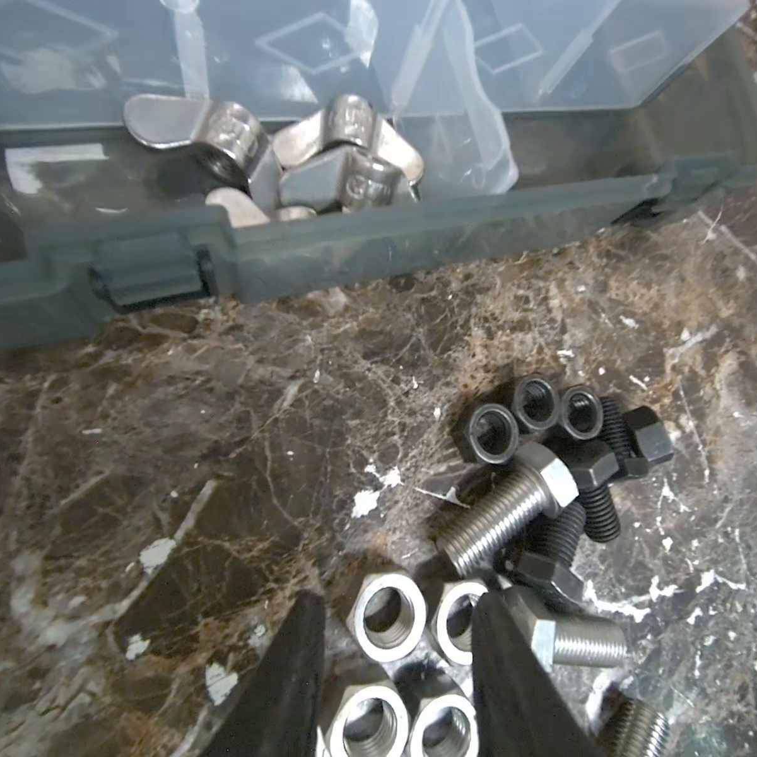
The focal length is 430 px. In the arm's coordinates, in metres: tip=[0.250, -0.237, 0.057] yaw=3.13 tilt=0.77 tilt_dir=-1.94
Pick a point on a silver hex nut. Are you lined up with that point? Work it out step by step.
Silver hex nut: pixel (390, 610)
Going straight down, the gripper lands at: (354, 586)
Error right in the image ≈ 0.015 m
Error up in the image ≈ -0.010 m
Image right, in the arm's axes = (cos(yaw), sin(yaw)) = (cos(3.13), sin(3.13)) = (-1.000, 0.012)
Image up, in the arm's axes = (-sin(yaw), cos(yaw)) = (-0.012, -1.000)
Move = error right · image right + error up · image up = 0.015 · (-1.000, 0.012) + (-0.010) · (-0.012, -1.000) = (-0.015, 0.010) m
New position = tip + move = (0.250, -0.237) + (-0.015, 0.010) = (0.235, -0.227) m
Distance to move = √((-0.015)² + 0.010²) = 0.018 m
Lined up (within 0.02 m)? 0.018 < 0.02, so yes
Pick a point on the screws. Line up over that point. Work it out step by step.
Screws: pixel (497, 524)
Going straight down, the gripper lands at: (354, 586)
Error right in the image ≈ 0.048 m
Error up in the image ≈ 0.016 m
Image right, in the arm's axes = (cos(yaw), sin(yaw)) = (cos(3.13), sin(3.13)) = (-1.000, 0.012)
Image up, in the arm's axes = (-sin(yaw), cos(yaw)) = (-0.012, -1.000)
Move = error right · image right + error up · image up = 0.048 · (-1.000, 0.012) + 0.016 · (-0.012, -1.000) = (-0.048, -0.015) m
New position = tip + move = (0.250, -0.237) + (-0.048, -0.015) = (0.202, -0.252) m
Distance to move = √((-0.048)² + (-0.015)²) = 0.050 m
Already lined up (within 0.02 m)? 0.050 ≥ 0.02, so no
